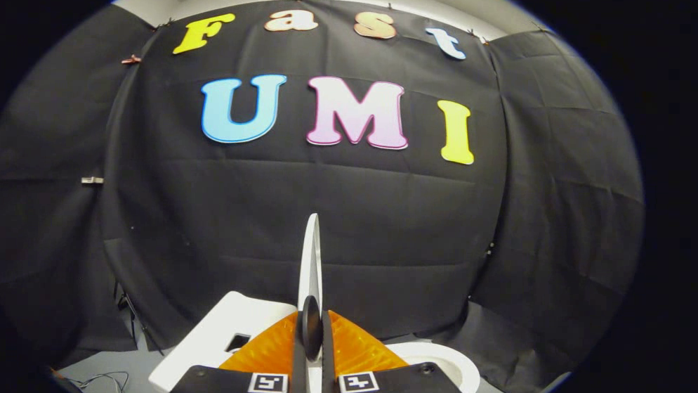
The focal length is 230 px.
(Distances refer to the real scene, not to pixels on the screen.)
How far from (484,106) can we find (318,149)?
83.3cm

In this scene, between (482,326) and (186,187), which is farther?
(482,326)

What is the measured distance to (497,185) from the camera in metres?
0.91

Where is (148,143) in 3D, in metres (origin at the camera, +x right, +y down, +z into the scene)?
(-0.760, -0.269, 0.623)

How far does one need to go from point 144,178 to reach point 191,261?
1.397 feet

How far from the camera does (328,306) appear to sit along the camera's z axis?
781 millimetres

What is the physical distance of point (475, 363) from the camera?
699 millimetres

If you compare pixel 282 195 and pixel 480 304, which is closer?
pixel 282 195

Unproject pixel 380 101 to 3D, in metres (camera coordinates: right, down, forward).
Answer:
(0.131, -0.411, 0.800)

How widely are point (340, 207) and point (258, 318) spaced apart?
1.606ft

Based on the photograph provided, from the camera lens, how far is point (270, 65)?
0.73m

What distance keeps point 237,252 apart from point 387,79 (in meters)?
0.95

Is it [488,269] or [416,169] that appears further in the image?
[488,269]

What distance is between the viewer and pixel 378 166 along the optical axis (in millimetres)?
796

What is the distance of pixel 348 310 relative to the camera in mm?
796

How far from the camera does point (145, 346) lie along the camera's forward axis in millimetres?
606

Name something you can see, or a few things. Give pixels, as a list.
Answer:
- toilet bowl [446, 368]
- toilet lid [310, 259]

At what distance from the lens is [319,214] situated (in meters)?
0.76
